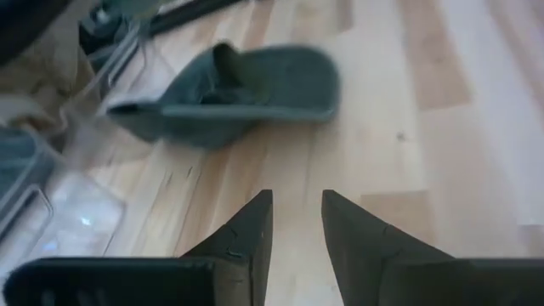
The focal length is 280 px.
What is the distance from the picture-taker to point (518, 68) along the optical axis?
218 millimetres

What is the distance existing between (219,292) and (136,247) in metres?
0.29

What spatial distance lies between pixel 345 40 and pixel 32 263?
357mm

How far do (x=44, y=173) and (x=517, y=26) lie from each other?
2.185 feet

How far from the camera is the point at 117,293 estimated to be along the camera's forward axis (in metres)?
0.04

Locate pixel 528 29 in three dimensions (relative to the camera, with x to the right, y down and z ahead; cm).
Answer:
(21.9, -10.9, 23.6)

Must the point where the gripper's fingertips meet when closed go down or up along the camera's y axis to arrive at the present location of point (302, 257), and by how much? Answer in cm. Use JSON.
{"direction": "down", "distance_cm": 5.6}

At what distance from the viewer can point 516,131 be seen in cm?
19.2

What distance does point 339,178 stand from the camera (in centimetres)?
23.0

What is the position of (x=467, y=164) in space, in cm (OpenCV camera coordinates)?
(13.7, 0.6, 19.3)

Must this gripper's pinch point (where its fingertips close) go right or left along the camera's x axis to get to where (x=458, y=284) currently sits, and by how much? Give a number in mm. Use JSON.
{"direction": "right", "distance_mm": 16}

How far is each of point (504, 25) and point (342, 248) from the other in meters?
0.29

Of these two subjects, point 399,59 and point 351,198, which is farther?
point 399,59

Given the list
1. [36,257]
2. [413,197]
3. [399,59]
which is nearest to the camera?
[413,197]

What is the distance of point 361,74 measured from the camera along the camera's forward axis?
289mm

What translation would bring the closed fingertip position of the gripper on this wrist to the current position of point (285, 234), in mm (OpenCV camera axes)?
(-1, 44, 112)

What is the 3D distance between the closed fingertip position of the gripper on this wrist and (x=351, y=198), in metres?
0.12

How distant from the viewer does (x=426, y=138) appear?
218 millimetres

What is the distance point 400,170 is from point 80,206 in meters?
0.39

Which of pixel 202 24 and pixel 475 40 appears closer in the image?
pixel 475 40

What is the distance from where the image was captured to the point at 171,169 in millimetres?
330

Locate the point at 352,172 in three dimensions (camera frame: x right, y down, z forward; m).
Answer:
(0.065, 0.013, 0.228)

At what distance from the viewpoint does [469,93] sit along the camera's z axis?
0.22m

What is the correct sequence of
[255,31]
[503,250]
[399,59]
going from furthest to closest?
[255,31], [399,59], [503,250]

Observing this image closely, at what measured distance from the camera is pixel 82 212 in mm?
354

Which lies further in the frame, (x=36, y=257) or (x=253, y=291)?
(x=36, y=257)

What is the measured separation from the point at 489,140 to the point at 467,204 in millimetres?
54
